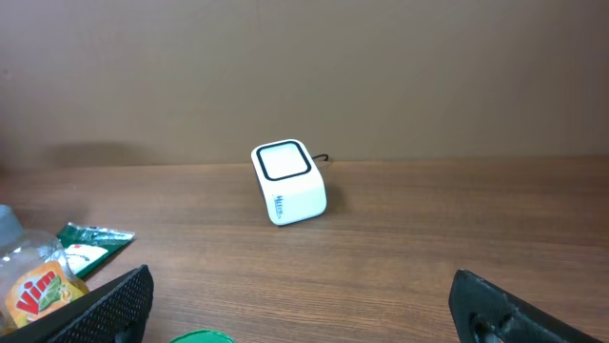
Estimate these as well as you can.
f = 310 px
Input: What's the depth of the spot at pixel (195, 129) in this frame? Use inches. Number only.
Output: 26.9
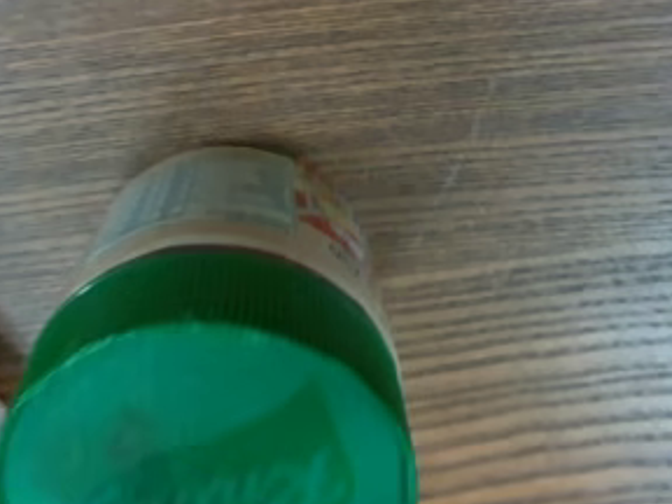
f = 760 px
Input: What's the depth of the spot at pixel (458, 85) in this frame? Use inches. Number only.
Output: 6.9
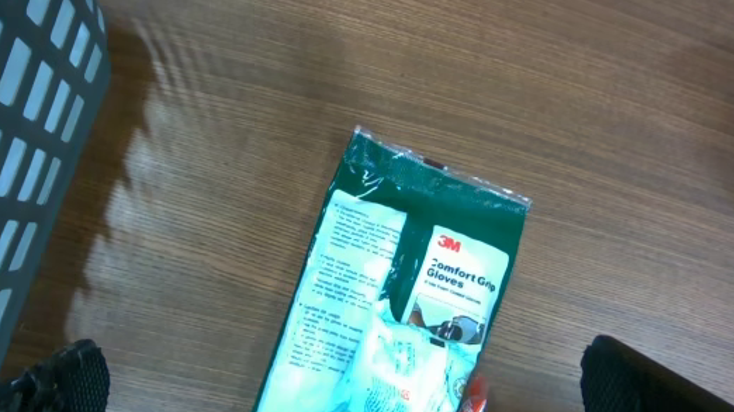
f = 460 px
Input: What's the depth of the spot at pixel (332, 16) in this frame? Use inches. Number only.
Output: 13.0
